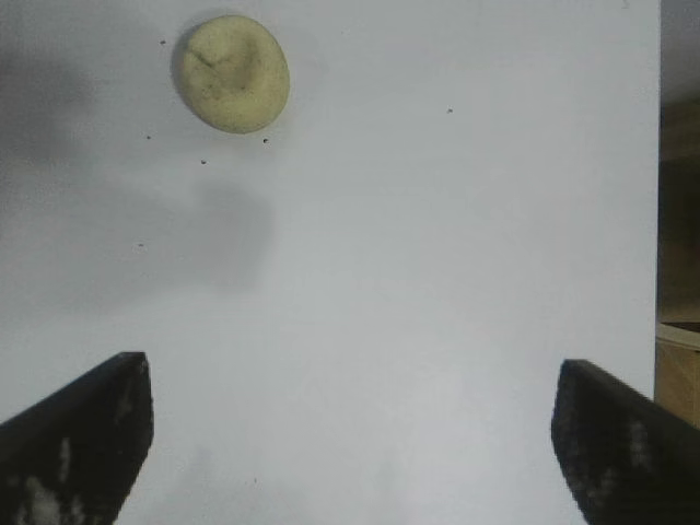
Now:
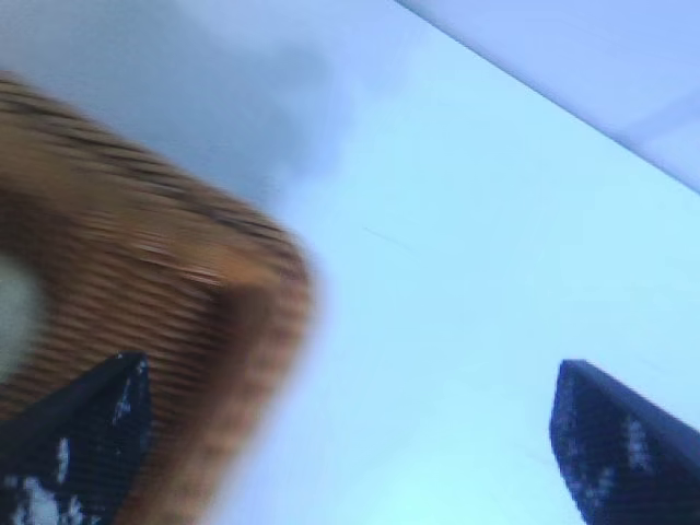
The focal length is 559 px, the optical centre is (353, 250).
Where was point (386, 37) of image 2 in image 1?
out of view
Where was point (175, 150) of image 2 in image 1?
out of view
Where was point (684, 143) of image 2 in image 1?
out of view
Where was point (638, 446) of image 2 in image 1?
on the gripper
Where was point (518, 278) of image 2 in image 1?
out of view
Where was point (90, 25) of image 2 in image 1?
out of view
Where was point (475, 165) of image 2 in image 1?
out of view
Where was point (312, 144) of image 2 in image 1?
out of view
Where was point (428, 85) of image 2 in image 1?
out of view
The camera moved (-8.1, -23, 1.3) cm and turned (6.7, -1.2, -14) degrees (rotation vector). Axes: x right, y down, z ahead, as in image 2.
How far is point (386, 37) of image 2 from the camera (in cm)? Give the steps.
In image 1: out of view, so can't triangulate
Depth ≈ 29.9 cm
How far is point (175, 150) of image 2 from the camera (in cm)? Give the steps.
In image 1: out of view, so can't triangulate
Depth ≈ 28.3 cm
